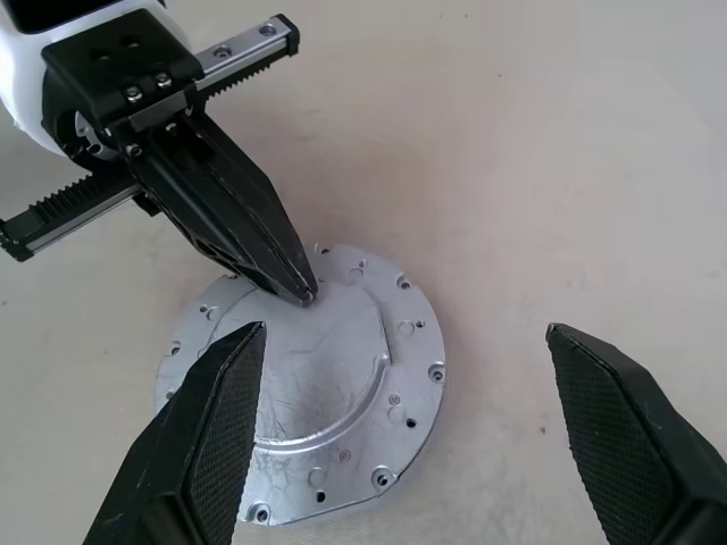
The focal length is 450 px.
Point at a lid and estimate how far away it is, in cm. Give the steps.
Pixel: (328, 379)
Endpoints: (274, 296), (341, 509)
Size in the image = √((341 - 274)² + (509 - 296)²) = 223 px
Real size ≈ 6.7 cm
Distance from the camera = focal length · real size / size in the image = 450 · 6.7 / 223 = 13.5 cm
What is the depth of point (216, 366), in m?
0.08
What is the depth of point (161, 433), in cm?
6.6
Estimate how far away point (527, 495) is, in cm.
14.9
